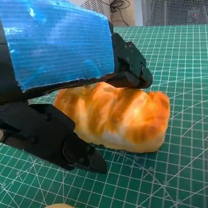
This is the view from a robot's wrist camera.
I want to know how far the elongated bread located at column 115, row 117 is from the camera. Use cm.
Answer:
Depth: 13.7 cm.
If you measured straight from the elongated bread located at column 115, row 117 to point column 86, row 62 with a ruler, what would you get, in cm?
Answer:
Close to 7.3 cm.
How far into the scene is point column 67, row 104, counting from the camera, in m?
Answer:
It's roughly 0.154 m from the lens.
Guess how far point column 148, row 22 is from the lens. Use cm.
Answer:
I'd estimate 119.0 cm.
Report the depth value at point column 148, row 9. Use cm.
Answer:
Around 112.2 cm.
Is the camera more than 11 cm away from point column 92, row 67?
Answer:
no
